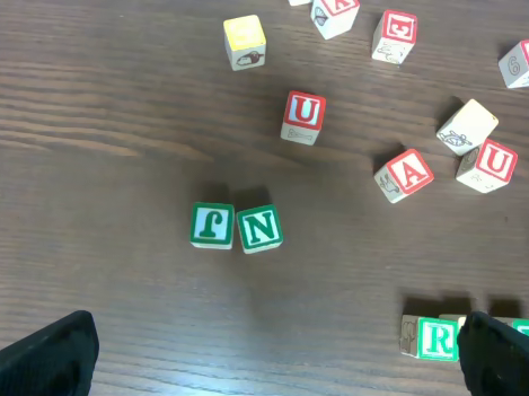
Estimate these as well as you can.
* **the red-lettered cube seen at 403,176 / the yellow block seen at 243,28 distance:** 18 cm
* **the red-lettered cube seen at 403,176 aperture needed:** 4 cm
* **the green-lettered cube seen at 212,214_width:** 3 cm
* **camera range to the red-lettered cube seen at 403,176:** 29 cm
